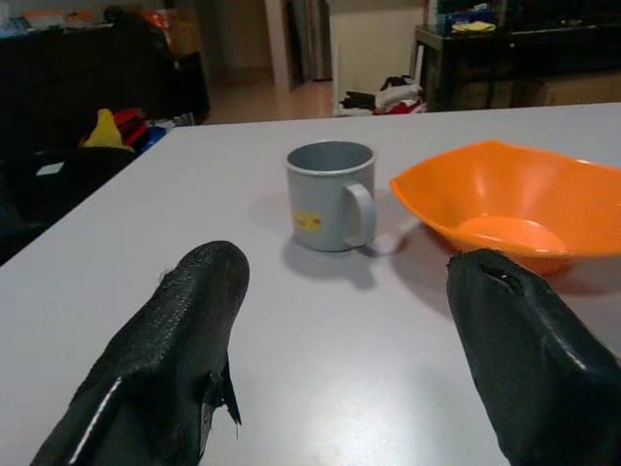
In the real scene, the orange bowl at (506, 209) and the surface at (324, 312) are separated by 208 mm, point to point.
Given the surface at (414, 333) and the orange bowl at (506, 209), the farther one from the lens is the orange bowl at (506, 209).
When the surface at (324, 312) and the surface at (155, 345) are compared by distance to the camera, the closer is the surface at (155, 345).
The image puts the surface at (517, 207) at a depth of 365 mm.
The Euclidean distance from the surface at (517, 207) to the surface at (408, 438) measures 252 mm.
